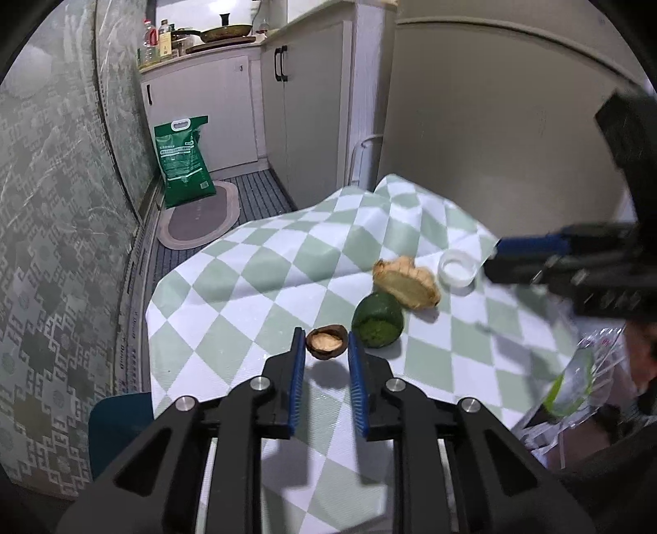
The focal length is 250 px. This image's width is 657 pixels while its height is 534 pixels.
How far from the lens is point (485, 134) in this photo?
22.3 centimetres

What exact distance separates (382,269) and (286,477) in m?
0.130

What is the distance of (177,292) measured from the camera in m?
0.147

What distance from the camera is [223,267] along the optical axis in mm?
162

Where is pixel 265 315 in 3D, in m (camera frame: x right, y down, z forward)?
(-0.037, 0.026, 0.147)

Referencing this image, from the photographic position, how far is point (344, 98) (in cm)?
38.3

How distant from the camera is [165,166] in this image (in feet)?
2.972

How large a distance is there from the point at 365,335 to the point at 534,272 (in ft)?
0.345

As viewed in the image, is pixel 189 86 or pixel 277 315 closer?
pixel 277 315

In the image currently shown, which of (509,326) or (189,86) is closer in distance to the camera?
(509,326)

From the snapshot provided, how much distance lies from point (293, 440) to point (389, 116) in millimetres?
468

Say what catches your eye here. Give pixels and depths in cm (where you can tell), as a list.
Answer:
- green-and-white checked tablecloth [254,262]: 16.4 cm
- green cut fruit [377,320]: 12.5 cm
- oval mat [201,218]: 95.0 cm
- small clear dish [455,268]
- green rice sack [184,159]: 93.7 cm
- patterned glass door [62,230]

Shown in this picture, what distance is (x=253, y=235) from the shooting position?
0.200 metres

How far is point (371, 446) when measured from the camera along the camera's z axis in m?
0.094

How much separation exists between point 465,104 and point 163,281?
0.371 metres

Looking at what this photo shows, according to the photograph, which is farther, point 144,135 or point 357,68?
point 144,135

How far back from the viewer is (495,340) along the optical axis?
129mm

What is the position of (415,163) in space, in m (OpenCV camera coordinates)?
(0.145, -0.177, 0.365)
